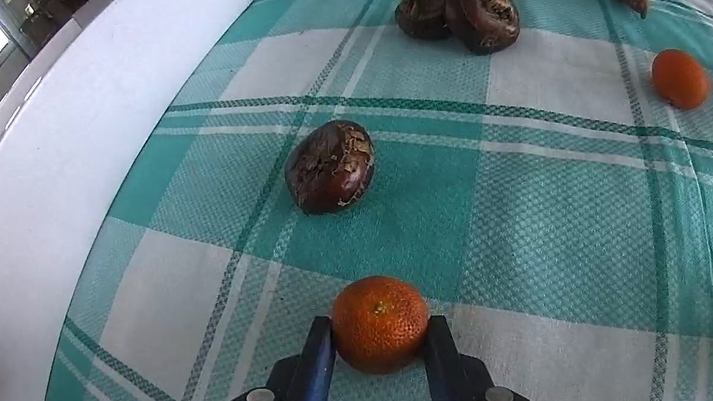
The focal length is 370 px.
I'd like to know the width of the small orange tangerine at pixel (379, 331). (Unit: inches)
~1.2in.
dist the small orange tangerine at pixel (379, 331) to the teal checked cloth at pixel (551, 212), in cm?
~8.2cm.
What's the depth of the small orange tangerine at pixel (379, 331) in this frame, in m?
~0.107m.
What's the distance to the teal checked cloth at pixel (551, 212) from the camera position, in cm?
~13.3cm.
